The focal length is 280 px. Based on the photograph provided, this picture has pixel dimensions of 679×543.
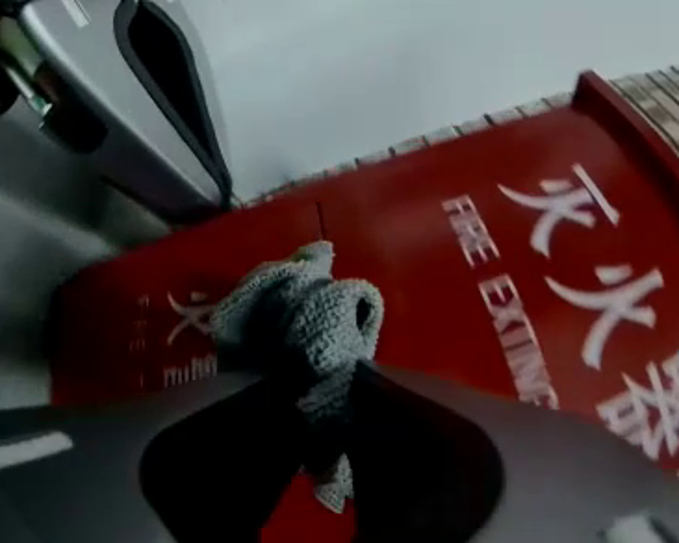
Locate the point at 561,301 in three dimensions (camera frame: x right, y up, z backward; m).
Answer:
(0.110, -0.018, -0.121)

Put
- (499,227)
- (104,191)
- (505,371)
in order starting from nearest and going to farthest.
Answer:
(505,371) → (499,227) → (104,191)

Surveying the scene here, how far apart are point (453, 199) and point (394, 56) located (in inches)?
12.11

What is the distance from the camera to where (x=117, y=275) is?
225 mm

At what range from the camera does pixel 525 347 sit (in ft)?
0.398

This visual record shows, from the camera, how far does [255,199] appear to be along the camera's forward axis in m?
0.491

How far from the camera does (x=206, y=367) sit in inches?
6.63

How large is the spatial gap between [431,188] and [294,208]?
0.310ft

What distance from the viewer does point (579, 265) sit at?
12.2 cm

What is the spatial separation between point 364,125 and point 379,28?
0.147 m

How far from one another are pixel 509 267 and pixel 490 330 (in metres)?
0.034

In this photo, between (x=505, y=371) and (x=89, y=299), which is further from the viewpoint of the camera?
(x=89, y=299)

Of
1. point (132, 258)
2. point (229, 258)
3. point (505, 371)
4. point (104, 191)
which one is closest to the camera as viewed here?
point (505, 371)

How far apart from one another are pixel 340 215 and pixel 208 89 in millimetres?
106

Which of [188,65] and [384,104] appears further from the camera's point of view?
[384,104]

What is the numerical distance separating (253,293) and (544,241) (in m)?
0.150

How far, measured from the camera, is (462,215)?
0.152m

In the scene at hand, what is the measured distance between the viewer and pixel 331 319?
0.332 ft

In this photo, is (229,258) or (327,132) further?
(327,132)

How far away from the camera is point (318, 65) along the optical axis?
1.077ft

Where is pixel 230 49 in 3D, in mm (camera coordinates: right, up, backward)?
(-166, 331, -325)

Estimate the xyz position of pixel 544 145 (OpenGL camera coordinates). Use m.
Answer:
(0.137, 0.079, -0.150)

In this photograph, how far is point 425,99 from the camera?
0.371 m
